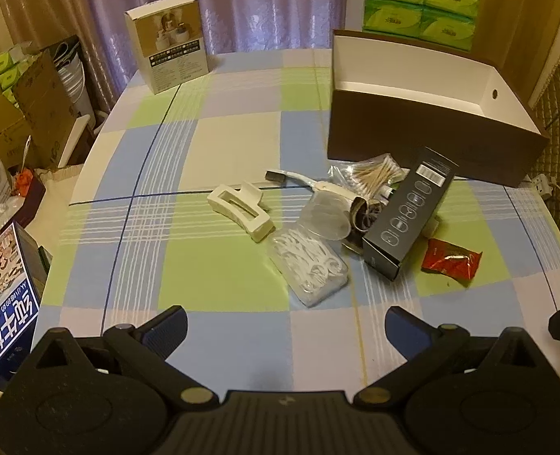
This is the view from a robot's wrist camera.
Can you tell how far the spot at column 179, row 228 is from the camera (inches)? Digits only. 14.7
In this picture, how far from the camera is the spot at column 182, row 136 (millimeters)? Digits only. 475
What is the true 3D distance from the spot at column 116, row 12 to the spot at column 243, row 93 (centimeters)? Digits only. 120.3
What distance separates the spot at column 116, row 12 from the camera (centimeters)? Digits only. 105.1
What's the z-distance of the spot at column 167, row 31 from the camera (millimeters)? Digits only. 469
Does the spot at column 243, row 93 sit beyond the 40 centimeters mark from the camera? Yes.
